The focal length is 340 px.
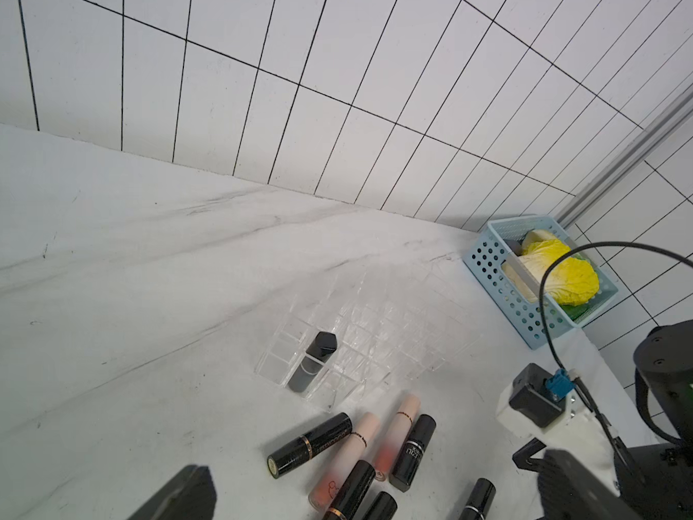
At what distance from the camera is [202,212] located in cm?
41.9

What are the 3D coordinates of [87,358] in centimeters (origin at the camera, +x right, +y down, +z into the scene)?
(-20.0, 7.3, 27.1)

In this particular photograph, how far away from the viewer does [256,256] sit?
0.414 m

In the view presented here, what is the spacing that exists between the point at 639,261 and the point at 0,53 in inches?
38.91

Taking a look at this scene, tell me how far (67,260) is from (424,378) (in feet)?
1.250

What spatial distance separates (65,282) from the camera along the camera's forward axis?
300 mm

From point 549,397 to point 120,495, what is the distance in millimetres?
310

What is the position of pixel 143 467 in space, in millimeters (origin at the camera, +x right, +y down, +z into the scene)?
(-144, 139, 243)

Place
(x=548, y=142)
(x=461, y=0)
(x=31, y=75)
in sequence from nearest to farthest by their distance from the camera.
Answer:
(x=31, y=75)
(x=461, y=0)
(x=548, y=142)

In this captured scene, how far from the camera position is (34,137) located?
15.05 inches

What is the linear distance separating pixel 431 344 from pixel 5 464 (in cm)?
40.5

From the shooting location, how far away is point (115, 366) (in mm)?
276

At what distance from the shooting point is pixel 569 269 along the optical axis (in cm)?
58.4

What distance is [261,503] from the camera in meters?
0.261

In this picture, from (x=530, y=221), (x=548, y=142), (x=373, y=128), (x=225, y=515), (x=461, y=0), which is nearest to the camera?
(x=225, y=515)

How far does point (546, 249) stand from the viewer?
2.031ft

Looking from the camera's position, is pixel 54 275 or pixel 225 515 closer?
pixel 225 515

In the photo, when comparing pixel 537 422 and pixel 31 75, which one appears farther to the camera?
pixel 31 75

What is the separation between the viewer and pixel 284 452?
0.904 ft

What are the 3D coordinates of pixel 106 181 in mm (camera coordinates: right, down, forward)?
(-258, -78, 386)

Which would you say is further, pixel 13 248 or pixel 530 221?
pixel 530 221

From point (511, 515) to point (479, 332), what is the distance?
0.228 m

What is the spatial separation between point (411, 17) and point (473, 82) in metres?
0.136
